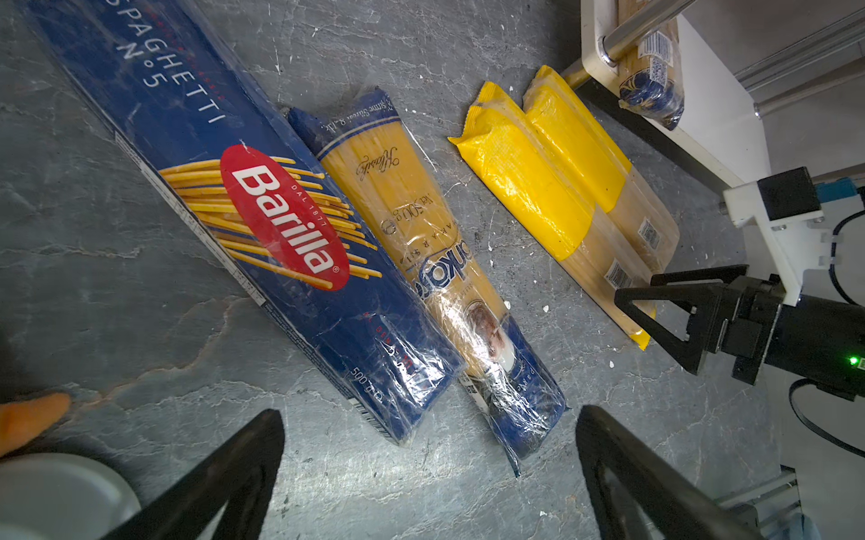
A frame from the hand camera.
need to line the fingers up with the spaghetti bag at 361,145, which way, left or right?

Looks like left.

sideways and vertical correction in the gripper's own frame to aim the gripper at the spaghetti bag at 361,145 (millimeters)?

Move the gripper 43 millimeters to the left and 60 millimeters up.

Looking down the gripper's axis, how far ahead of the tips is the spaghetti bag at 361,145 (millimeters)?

Estimated 144 millimeters.

